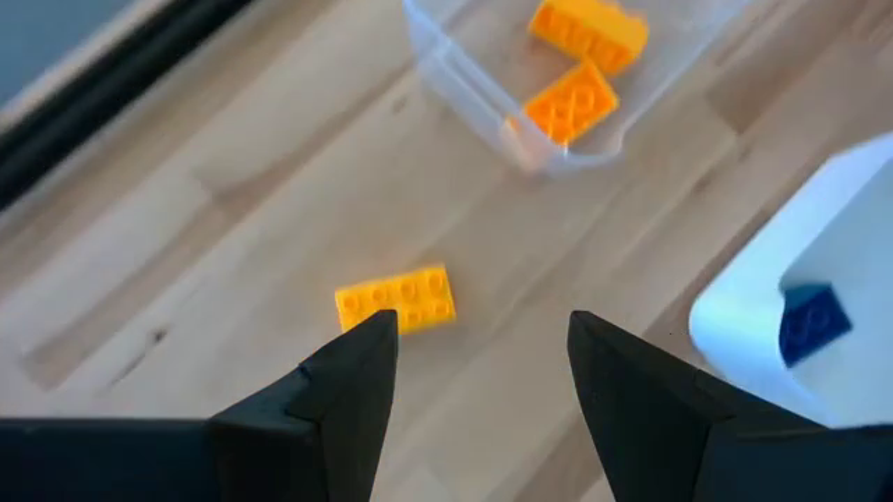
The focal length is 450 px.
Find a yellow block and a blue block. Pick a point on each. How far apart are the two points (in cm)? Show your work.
Yellow block: pixel (413, 293), depth ~ 25.8 cm
Blue block: pixel (816, 322), depth ~ 27.4 cm
Offset across the image ~ 24.6 cm
Depth offset = 27.4 - 25.8 = 1.6 cm
Straight-line distance = sqrt(offset across the image**2 + depth offset**2) = sqrt(24.6**2 + 1.6**2) = 24.7 cm
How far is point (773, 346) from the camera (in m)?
0.215
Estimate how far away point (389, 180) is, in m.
0.279
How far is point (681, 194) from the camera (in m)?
0.298
